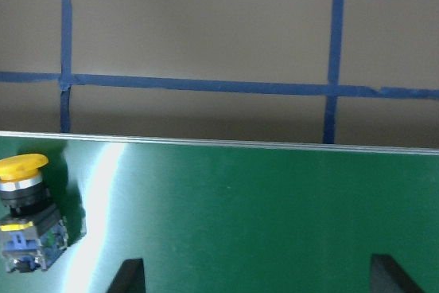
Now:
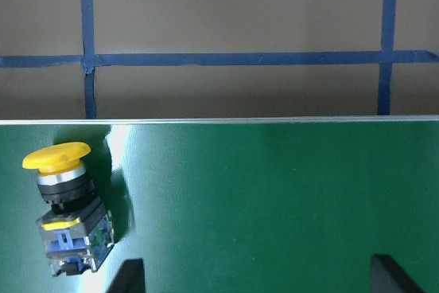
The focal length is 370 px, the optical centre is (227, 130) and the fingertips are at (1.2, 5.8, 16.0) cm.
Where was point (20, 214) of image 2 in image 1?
out of view
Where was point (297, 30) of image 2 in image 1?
[254, 63]
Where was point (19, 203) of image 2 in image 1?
out of view
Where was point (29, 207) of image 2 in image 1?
out of view
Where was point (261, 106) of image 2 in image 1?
[217, 128]
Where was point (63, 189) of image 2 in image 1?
[20, 195]
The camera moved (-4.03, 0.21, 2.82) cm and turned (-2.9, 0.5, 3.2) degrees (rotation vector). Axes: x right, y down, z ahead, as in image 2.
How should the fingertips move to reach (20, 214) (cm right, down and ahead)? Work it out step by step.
Same point in image 1: out of view, so can't triangulate
Depth ≈ 25.8 cm
Right of the camera = (x − centre x) × depth ÷ focal length = (20 − 227) × 25.8 ÷ 370 = -14.4 cm
Down from the camera = (y − centre y) × depth ÷ focal length = (214 − 130) × 25.8 ÷ 370 = 5.9 cm
Offset = (right, down, depth) − fingertips = (-14.4, 5.9, 25.8) − (1.2, 5.8, 16.0) = (-15.6, 0.1, 9.8) cm
If I closed now, would that point be between the fingertips? no
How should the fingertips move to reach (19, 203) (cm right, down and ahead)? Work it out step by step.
Same point in image 1: out of view, so can't triangulate
Depth ≈ 25.7 cm
Right of the camera = (x − centre x) × depth ÷ focal length = (19 − 227) × 25.7 ÷ 370 = -14.4 cm
Down from the camera = (y − centre y) × depth ÷ focal length = (203 − 130) × 25.7 ÷ 370 = 5.1 cm
Offset = (right, down, depth) − fingertips = (-14.4, 5.1, 25.7) − (1.2, 5.8, 16.0) = (-15.6, -0.7, 9.7) cm
If I closed now, would that point be between the fingertips? no
